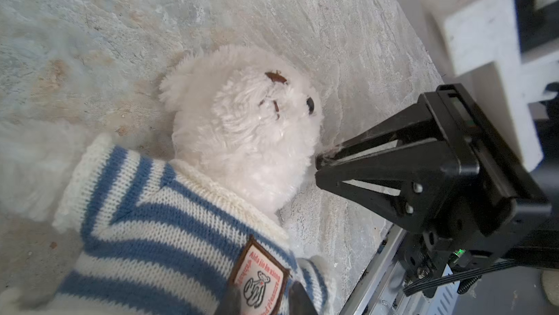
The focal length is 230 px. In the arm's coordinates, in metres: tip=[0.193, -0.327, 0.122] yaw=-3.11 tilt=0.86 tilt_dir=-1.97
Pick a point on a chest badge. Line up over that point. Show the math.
Chest badge: at (258, 286)
Spot straight below the gripper: (245, 288)
Offset right in the image ≈ 0.006 m
Offset up in the image ≈ 0.000 m
Image right, in the arm's axes = (cos(yaw), sin(yaw)) = (cos(-3.11), sin(-3.11)) = (-1.000, -0.032)
Image up, in the arm's axes = (-sin(yaw), cos(yaw)) = (0.032, -1.000)
Move = offset right × image right + offset up × image up = 0.006 × (-1.000, -0.032) + 0.000 × (0.032, -1.000) = (-0.006, 0.000) m
Goal = tip + move = (0.193, -0.327) + (-0.006, 0.000) = (0.187, -0.327) m
Length of the move = √((-0.006)² + 0.000²) = 0.006 m
Lined up before the move (within 0.02 m)? 0.006 < 0.02, so yes
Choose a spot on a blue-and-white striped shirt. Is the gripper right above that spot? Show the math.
Blue-and-white striped shirt: at (146, 229)
Spot straight below the gripper: (245, 288)
Offset right in the image ≈ -0.046 m
Offset up in the image ≈ 0.025 m
Image right, in the arm's axes = (cos(yaw), sin(yaw)) = (cos(-3.11), sin(-3.11)) = (-1.000, -0.032)
Image up, in the arm's axes = (-sin(yaw), cos(yaw)) = (0.032, -1.000)
Move = offset right × image right + offset up × image up = -0.046 × (-1.000, -0.032) + 0.025 × (0.032, -1.000) = (0.047, -0.024) m
Goal = tip + move = (0.193, -0.327) + (0.047, -0.024) = (0.240, -0.351) m
Length of the move = √(0.047² + (-0.024)²) = 0.053 m
Lined up (within 0.02 m)? 0.053 ≥ 0.02, so no
